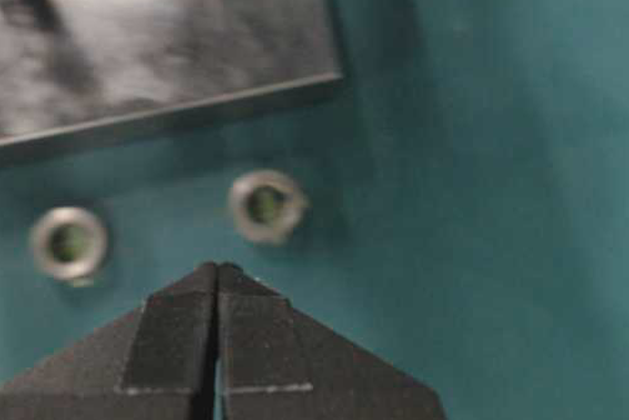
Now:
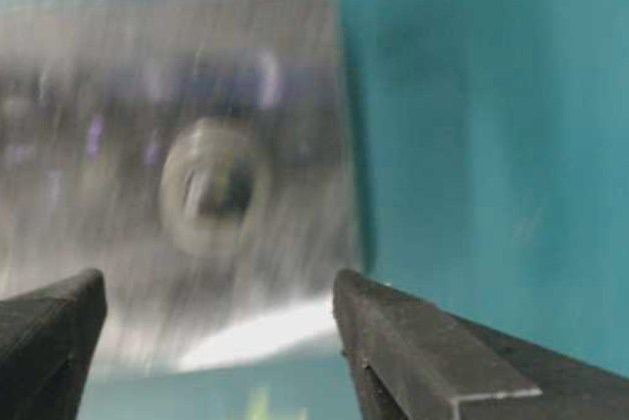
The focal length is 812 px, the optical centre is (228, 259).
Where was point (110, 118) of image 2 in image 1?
out of view
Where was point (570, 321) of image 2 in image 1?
[524, 80]
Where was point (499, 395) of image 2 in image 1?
on the gripper
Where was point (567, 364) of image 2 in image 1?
on the gripper
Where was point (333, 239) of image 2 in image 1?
out of view
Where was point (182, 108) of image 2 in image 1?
out of view
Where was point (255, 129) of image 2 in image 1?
out of view
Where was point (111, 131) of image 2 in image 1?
out of view
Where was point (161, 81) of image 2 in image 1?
out of view
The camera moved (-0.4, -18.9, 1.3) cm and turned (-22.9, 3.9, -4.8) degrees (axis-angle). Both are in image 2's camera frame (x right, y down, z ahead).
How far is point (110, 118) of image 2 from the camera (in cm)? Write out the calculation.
Same point in image 1: out of view, so can't triangulate
Depth ≈ 20.2 cm
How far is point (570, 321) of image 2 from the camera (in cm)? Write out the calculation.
Same point in image 1: (524, 80)
Lens distortion: small
With the camera's turn undone = (524, 80) rotated by (22.9, -3.9, 4.8) degrees = (542, -275)
Shift in y = -275 − 321 = -596 px
Pixels from centre = -275 − 259 = -534 px
Depth = (focal length × move down − pixels from centre × move ahead) / shift = (812 × (-18.9) − (-534) × 1.3) / (-596) = (-15346.8 − (-694.2)) / (-596) = -14652.6 / (-596) = 24.6 cm
